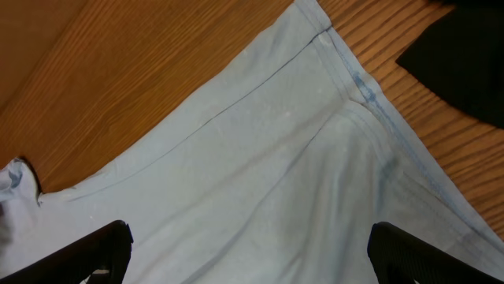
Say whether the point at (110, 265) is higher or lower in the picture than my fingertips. lower
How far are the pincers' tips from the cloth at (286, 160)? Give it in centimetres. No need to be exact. 16 centimetres
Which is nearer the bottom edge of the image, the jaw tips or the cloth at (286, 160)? the jaw tips
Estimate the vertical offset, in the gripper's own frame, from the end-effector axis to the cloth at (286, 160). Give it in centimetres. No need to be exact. down: 5 centimetres
